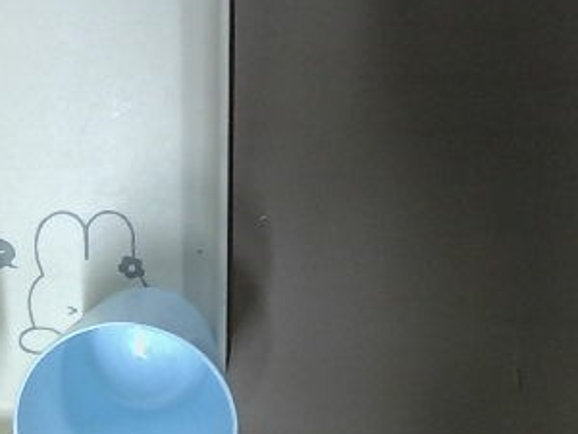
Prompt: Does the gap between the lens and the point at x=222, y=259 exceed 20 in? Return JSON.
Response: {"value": false}

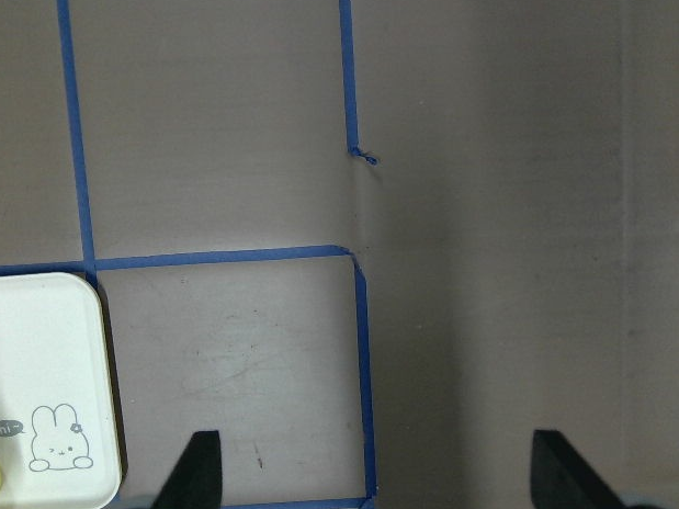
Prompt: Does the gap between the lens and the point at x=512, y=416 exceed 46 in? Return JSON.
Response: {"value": false}

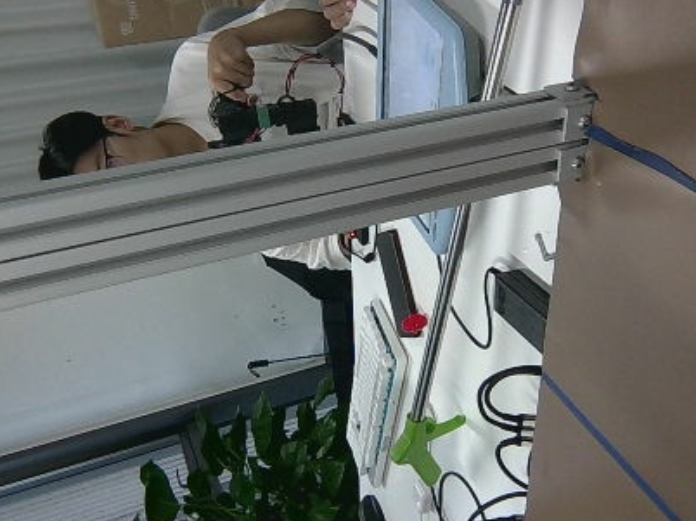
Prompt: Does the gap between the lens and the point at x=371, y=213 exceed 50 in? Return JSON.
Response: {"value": false}

